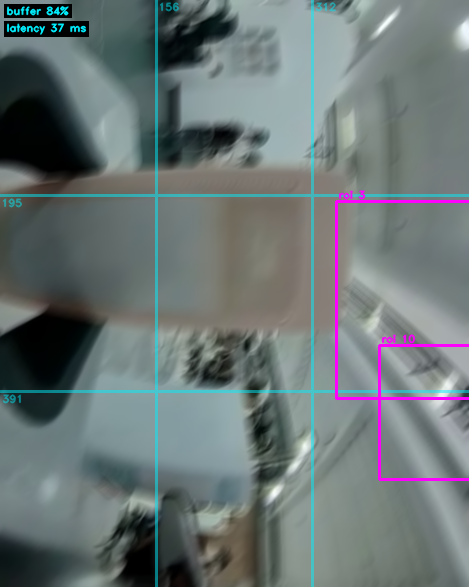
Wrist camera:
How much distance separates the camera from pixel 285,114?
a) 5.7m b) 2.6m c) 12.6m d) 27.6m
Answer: b) 2.6m
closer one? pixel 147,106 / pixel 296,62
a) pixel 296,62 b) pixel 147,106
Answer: b) pixel 147,106
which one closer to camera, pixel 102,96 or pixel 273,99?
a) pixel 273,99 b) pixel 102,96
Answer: b) pixel 102,96
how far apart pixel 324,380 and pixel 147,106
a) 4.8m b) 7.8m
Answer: a) 4.8m
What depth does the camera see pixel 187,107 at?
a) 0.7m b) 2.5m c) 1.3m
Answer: b) 2.5m
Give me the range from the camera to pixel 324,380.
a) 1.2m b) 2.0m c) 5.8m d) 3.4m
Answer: d) 3.4m
